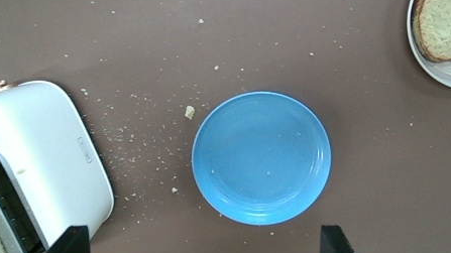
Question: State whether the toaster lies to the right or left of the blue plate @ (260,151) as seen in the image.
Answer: Left.

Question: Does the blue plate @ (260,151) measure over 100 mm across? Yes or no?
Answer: Yes.

